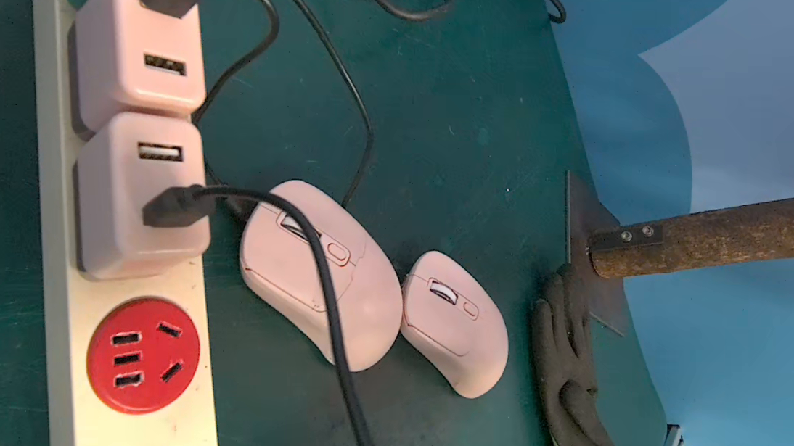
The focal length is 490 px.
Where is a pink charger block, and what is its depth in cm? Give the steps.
Position in the image: (140, 69)
Edges: (75, 50), (200, 38)
Size in pixels = sqrt((200 - 75)^2 + (50 - 38)^2) = 126 px
True size ≈ 3.7 cm
Distance from the camera = focal length * true size / size in pixels = 490 * 3.7 / 126 = 14.4 cm
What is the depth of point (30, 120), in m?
0.179
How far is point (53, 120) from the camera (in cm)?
16.2
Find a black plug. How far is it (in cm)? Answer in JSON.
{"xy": [178, 208], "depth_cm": 13.4}
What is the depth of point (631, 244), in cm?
50.0
